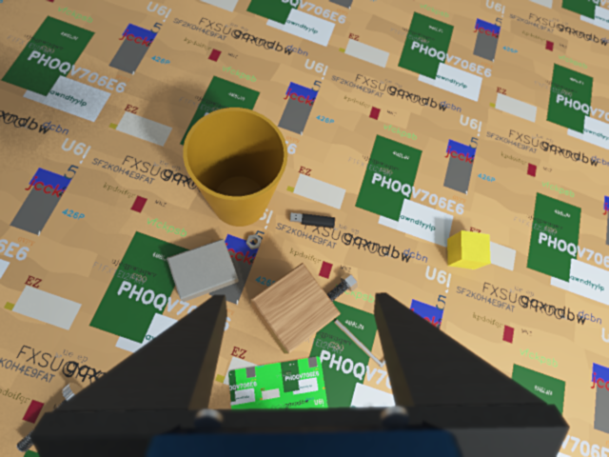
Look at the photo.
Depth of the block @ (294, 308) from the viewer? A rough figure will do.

33cm

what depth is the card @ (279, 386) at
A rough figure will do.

36cm

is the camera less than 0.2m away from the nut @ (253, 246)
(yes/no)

No

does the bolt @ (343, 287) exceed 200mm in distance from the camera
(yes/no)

Yes

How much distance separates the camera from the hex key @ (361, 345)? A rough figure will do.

38cm

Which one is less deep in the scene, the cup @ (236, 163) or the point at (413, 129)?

The cup @ (236, 163)

